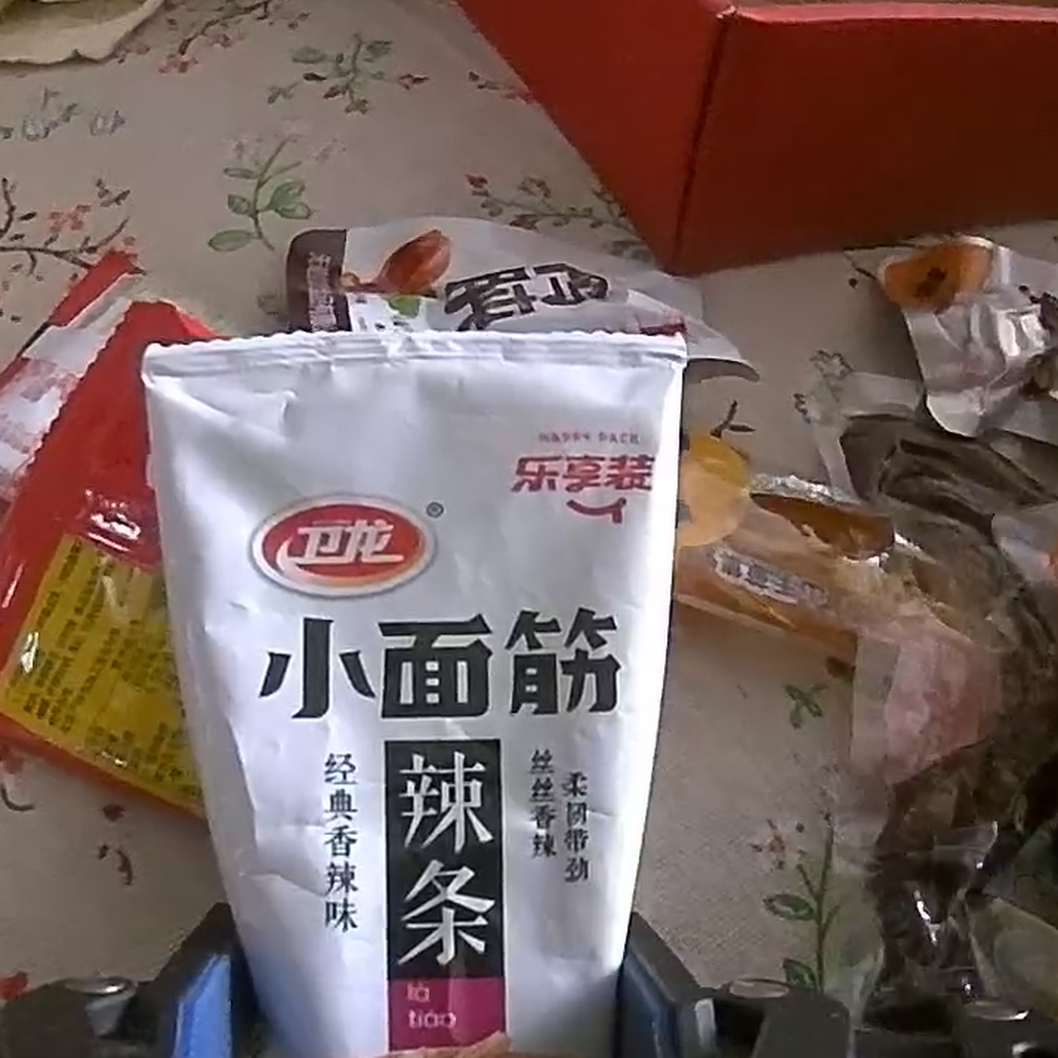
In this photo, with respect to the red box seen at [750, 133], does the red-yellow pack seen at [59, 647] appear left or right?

left

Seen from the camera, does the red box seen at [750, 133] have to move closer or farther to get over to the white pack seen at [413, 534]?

closer

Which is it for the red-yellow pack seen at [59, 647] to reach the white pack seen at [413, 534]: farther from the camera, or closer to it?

closer

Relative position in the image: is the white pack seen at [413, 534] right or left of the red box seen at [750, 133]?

left

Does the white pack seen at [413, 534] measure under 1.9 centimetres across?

no

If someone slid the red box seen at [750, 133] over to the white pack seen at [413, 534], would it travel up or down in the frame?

down

